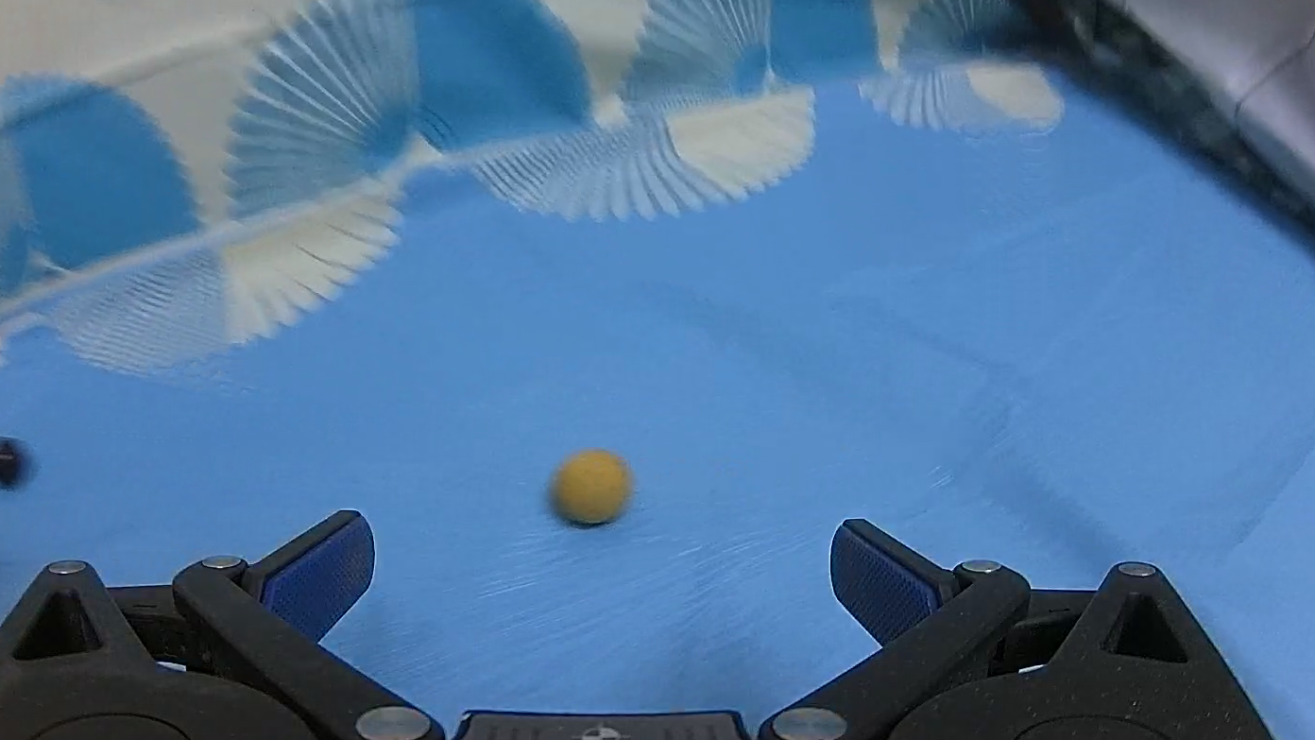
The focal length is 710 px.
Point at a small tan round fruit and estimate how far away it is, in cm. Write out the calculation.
Position in the image: (593, 488)
Opposite edges: (548, 489), (633, 489)
Size in pixels = 633 − 548 = 85 px
Actual size ≈ 3.0 cm
Distance from the camera = focal length × actual size / size in pixels = 710 × 3.0 / 85 = 25.1 cm
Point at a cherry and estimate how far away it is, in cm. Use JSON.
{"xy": [6, 464], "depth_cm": 26.5}
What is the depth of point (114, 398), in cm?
31.6
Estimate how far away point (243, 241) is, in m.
0.422
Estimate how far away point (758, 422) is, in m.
0.273
